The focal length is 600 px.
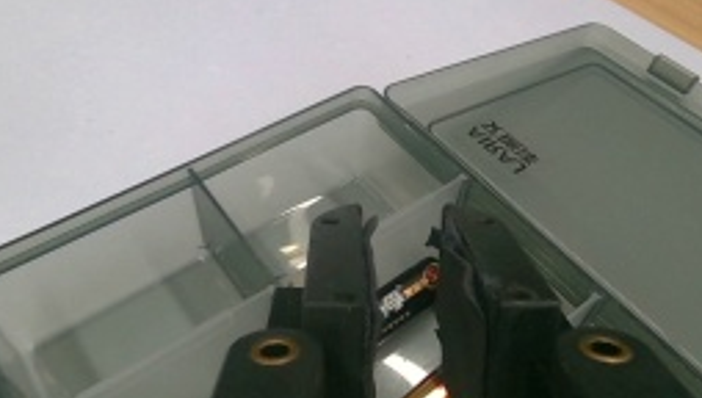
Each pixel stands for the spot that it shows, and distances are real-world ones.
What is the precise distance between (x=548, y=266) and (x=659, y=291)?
0.196 feet

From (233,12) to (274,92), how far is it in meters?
0.063

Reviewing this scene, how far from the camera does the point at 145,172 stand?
0.225 metres

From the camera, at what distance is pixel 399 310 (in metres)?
0.175

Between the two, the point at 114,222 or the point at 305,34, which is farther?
the point at 305,34

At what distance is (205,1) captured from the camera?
299 mm

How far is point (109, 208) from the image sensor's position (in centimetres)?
16.4

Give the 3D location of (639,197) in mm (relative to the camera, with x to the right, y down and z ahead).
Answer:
(106, 0, 220)

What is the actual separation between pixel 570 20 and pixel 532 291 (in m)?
0.261

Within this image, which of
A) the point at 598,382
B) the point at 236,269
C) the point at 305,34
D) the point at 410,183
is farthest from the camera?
the point at 305,34

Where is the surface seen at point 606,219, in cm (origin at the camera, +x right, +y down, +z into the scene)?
(9.0, 0.7, 21.1)

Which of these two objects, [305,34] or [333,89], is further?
[305,34]

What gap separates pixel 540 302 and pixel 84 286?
5.67 inches

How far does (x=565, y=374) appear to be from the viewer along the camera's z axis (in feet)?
0.214

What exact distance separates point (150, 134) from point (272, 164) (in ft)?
0.242

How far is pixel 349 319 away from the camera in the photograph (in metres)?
0.077

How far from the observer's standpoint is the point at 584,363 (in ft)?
0.216

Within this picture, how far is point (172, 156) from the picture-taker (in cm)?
23.1

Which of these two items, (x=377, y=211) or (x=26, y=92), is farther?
(x=26, y=92)

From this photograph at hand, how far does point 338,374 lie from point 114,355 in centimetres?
12.3

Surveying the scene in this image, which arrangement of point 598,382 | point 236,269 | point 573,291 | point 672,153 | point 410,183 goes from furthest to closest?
point 672,153
point 410,183
point 236,269
point 573,291
point 598,382

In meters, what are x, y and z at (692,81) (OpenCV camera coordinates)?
(0.145, -0.050, 0.256)

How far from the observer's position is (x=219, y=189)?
183mm
